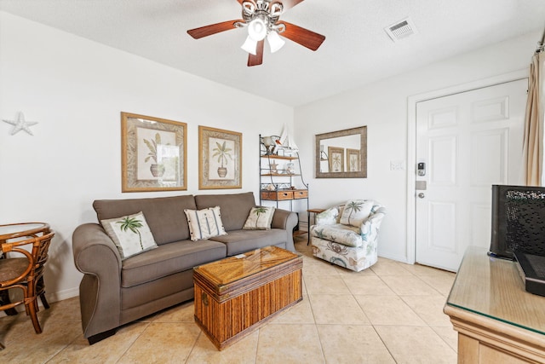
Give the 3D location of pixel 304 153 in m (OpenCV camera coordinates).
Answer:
(0.61, -0.55, 4.20)

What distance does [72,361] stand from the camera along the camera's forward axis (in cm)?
139

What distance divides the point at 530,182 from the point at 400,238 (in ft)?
4.69

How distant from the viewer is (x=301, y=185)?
4281mm

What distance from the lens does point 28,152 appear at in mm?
1966

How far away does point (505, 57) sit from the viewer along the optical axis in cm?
225

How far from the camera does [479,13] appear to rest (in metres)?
1.86

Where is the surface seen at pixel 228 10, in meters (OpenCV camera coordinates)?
(-0.37, -1.44, 1.85)

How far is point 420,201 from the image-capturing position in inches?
112

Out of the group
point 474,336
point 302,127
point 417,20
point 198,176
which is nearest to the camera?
point 474,336

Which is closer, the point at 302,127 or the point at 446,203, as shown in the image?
the point at 446,203

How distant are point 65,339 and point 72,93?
84.0 inches

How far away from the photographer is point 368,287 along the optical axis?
229 cm

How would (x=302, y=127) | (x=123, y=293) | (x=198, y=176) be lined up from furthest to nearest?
(x=302, y=127), (x=198, y=176), (x=123, y=293)

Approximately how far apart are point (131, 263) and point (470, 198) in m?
3.43

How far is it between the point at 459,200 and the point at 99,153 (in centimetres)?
402

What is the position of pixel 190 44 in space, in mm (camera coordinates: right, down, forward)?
(-868, -1448, 2328)

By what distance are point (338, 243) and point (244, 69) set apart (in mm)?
2510

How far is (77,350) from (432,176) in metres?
3.73

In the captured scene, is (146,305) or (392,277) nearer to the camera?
(146,305)

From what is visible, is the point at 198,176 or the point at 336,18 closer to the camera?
the point at 336,18

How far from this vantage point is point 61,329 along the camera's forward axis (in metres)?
1.68

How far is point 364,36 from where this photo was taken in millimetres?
2150
